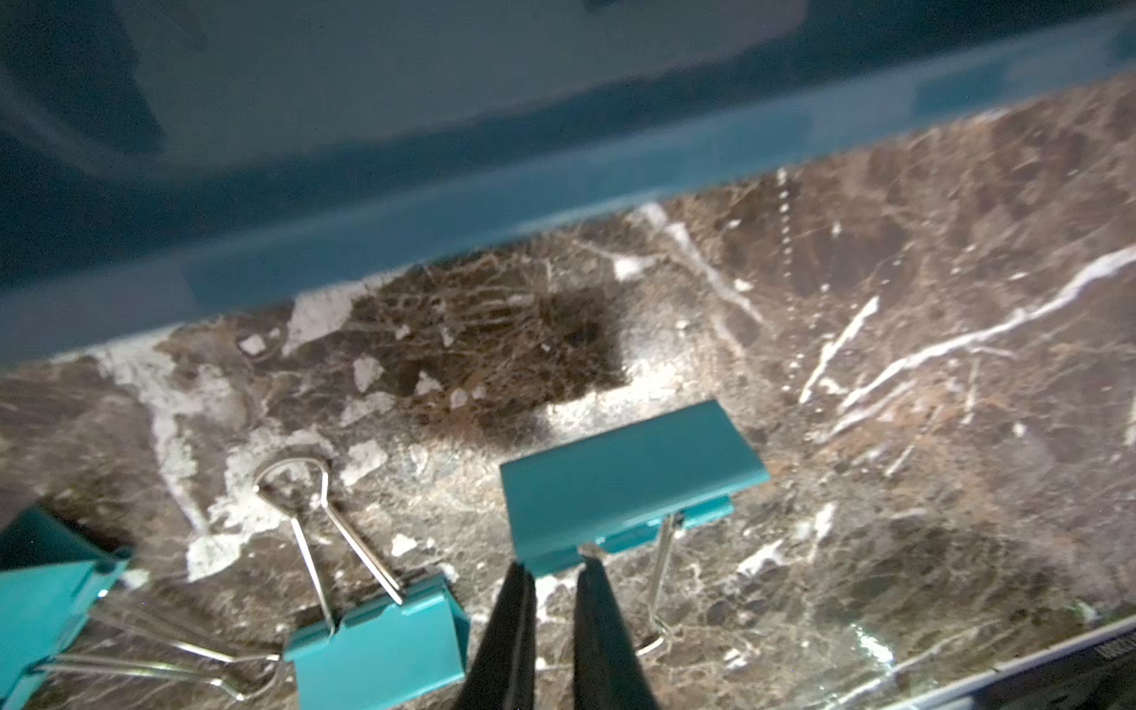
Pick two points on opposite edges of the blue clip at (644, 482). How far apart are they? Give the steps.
Real size: about 5.7 cm
Edge pixels: (510, 524), (751, 449)
Size in the image = sqrt((751 - 510)^2 + (524 - 449)^2) = 252 px
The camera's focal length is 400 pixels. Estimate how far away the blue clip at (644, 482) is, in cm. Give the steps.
Depth = focal length * real size / size in the image = 400 * 5.7 / 252 = 9.0 cm
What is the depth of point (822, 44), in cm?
9.4
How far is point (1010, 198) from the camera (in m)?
0.121
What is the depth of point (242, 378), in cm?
9.8
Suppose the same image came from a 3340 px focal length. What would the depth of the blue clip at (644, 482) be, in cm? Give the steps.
Depth = focal length * real size / size in the image = 3340 * 5.7 / 252 = 75.5 cm
